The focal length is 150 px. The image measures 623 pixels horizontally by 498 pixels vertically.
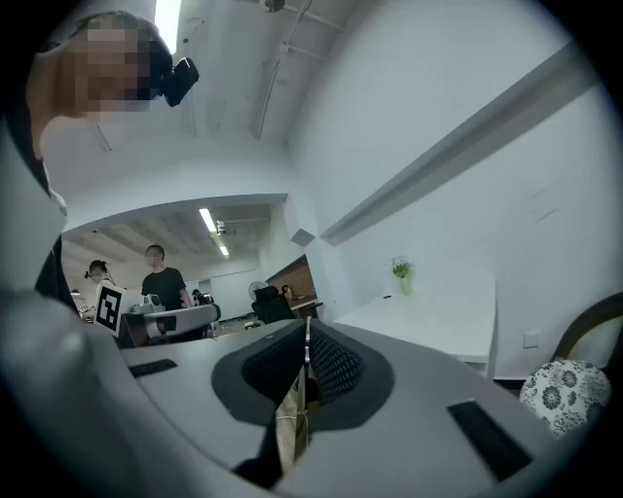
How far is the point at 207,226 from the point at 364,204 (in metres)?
3.73

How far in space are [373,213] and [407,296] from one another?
0.69 metres

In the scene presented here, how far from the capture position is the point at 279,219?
3179 millimetres

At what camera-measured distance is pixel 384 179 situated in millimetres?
830

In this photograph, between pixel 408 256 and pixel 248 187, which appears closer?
pixel 408 256

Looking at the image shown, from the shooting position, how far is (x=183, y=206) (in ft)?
4.70

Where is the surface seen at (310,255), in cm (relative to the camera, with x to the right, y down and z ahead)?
(-0.3, 11.6, 192.2)

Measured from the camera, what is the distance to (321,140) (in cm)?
130.5

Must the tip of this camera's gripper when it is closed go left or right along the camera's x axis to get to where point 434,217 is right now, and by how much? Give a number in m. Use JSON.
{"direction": "right", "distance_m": 0.754}

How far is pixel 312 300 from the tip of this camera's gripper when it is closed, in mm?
2277

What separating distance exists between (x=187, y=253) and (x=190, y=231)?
162.9 cm

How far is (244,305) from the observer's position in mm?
5125

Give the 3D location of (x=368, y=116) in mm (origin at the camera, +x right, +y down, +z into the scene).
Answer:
(404, -907, 783)

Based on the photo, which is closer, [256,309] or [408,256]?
[408,256]

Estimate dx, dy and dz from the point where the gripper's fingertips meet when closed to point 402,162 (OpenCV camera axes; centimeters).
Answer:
(53.3, -53.1, 58.6)

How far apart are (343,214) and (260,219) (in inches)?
127.77

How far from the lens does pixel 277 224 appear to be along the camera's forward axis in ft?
11.03

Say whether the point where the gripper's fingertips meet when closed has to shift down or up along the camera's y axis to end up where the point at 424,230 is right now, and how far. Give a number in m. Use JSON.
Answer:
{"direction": "up", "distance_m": 0.158}

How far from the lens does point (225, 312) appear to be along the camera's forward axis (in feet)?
15.81

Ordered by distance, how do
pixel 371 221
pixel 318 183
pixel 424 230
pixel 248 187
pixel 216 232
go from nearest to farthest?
pixel 424 230
pixel 371 221
pixel 318 183
pixel 248 187
pixel 216 232

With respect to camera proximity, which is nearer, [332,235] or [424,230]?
[424,230]

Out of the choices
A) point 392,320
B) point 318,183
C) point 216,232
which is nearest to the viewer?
point 392,320

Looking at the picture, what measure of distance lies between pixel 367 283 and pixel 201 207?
212.1 centimetres

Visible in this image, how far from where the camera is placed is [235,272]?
538.3cm

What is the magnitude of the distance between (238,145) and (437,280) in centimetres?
266.7

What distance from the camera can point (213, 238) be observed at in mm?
4291

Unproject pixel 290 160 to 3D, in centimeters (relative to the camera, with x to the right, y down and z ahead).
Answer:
(-29.4, -128.3, 201.3)
